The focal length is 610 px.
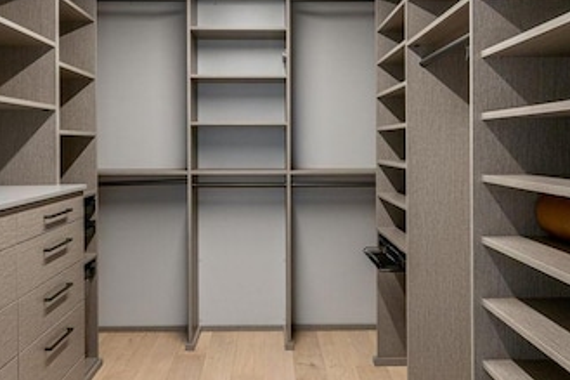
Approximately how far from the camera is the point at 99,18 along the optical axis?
382cm

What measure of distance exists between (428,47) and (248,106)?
1.43m

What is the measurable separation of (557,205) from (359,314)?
2499 millimetres

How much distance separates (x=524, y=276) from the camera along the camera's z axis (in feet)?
5.85

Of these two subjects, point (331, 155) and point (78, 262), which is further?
point (331, 155)

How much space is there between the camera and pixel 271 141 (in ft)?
12.6

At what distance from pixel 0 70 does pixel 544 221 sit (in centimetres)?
233

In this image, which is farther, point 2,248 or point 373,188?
point 373,188

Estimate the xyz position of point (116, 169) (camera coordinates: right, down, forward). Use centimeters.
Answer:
(-102, -13, 375)

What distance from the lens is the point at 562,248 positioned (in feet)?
5.17

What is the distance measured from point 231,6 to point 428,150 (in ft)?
6.03

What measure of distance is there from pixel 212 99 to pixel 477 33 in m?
2.31

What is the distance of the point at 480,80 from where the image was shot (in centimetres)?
177

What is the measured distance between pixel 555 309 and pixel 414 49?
1358 millimetres

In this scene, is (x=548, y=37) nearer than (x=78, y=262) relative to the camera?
Yes

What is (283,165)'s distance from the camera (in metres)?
3.85

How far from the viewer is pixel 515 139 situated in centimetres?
176

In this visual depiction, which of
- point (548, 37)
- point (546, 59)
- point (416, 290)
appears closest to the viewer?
point (548, 37)

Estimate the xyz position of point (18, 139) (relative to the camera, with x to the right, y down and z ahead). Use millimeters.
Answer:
(-1175, -226, 2720)

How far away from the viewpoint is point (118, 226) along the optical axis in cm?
393

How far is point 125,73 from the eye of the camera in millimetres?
3858

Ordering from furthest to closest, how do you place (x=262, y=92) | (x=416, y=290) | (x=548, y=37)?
1. (x=262, y=92)
2. (x=416, y=290)
3. (x=548, y=37)

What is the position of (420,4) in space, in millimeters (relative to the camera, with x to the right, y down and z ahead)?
(602, -827, 2666)
